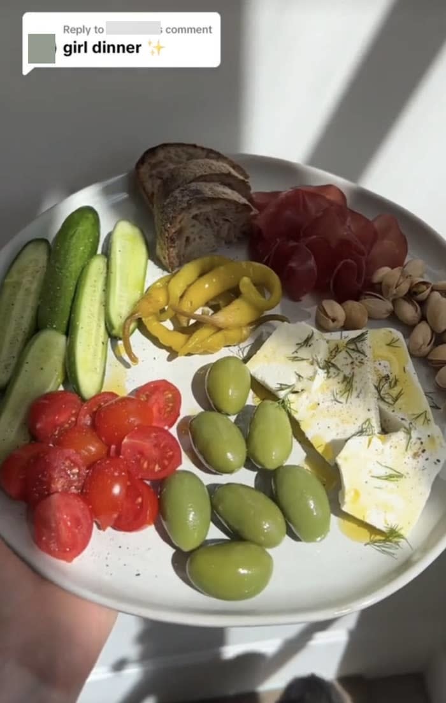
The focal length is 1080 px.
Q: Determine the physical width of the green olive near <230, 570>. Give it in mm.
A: 23 mm.
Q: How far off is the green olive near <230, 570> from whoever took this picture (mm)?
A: 415 mm.
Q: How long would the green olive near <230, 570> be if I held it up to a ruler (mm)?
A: 33 mm.
